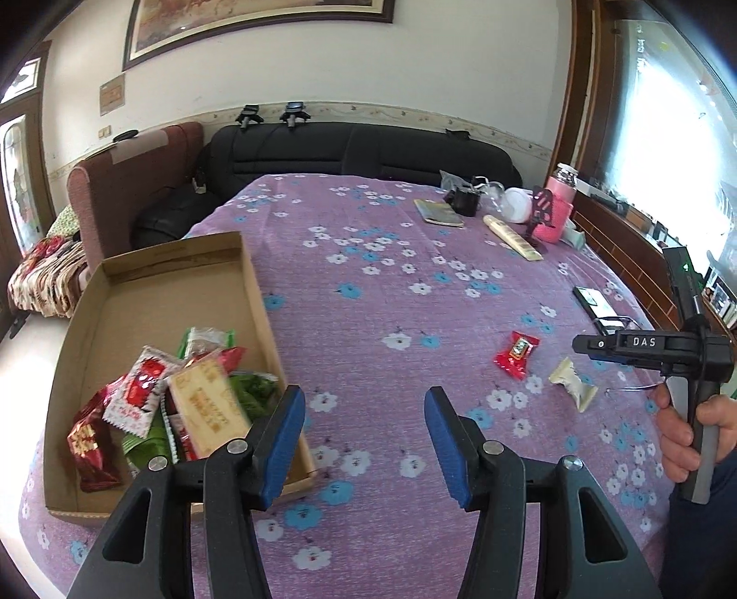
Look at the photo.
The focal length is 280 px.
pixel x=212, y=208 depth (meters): 1.238
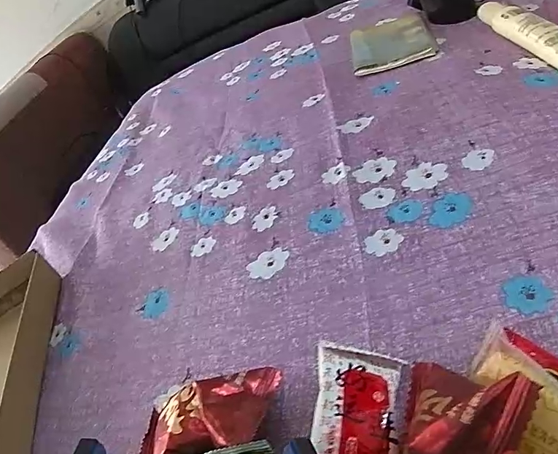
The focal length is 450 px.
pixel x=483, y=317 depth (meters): 0.176
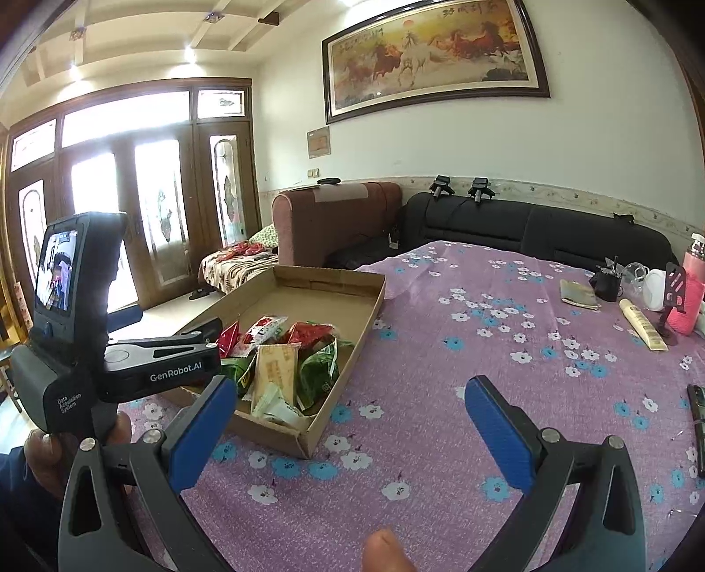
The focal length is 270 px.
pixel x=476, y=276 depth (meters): 0.506
